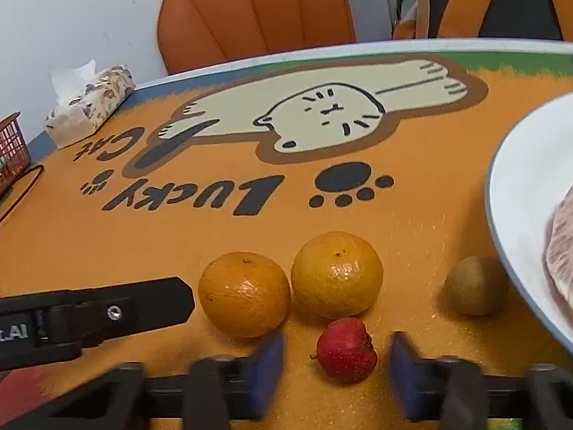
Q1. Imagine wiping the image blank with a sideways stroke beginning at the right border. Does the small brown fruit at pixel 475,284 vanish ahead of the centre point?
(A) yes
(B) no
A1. (A) yes

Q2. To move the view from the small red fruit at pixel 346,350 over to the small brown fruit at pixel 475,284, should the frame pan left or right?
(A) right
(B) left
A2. (A) right

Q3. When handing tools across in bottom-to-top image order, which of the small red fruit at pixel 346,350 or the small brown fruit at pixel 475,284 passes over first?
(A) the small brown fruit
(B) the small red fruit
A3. (B) the small red fruit

